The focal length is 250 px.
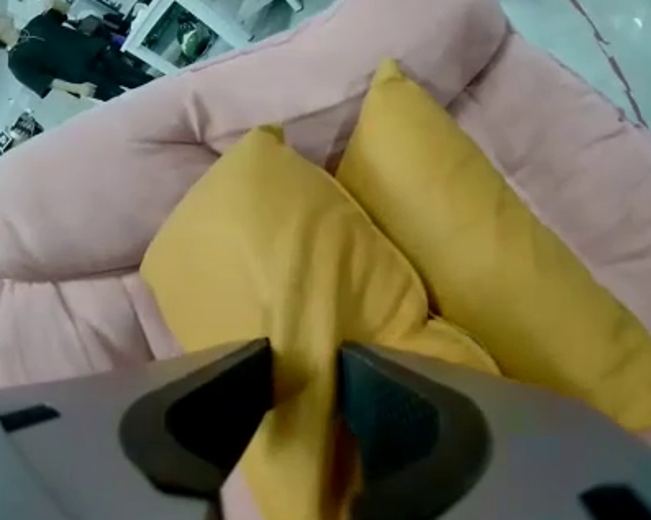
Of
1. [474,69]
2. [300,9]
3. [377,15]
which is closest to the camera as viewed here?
[377,15]

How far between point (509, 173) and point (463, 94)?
11.7 cm

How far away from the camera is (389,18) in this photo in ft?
0.555

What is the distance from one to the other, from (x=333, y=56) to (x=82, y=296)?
0.337 meters

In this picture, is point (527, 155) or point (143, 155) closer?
point (143, 155)

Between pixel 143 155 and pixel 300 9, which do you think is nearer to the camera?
pixel 143 155

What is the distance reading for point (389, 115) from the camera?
16.8 centimetres

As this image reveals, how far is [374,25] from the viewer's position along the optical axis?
0.174 meters

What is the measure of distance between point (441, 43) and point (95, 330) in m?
0.426

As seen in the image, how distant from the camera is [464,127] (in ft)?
0.842

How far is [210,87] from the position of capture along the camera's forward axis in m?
0.193

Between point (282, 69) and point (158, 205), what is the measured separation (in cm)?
18.5

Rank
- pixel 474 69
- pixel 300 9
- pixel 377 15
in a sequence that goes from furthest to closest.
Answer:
1. pixel 300 9
2. pixel 474 69
3. pixel 377 15

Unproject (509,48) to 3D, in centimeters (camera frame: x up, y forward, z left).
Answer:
(25.3, 20.4, -23.8)

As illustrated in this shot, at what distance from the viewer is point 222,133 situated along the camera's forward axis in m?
0.217

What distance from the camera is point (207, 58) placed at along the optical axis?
5.975 feet

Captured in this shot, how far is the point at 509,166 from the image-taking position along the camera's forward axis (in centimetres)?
26.5

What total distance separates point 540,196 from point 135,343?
48.3 centimetres

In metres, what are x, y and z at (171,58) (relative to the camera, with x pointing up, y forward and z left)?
(2.202, 1.900, 1.711)

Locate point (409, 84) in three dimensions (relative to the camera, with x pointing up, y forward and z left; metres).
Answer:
(0.146, 0.173, -0.074)

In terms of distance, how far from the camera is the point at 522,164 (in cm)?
25.5

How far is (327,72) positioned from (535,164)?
0.908 ft
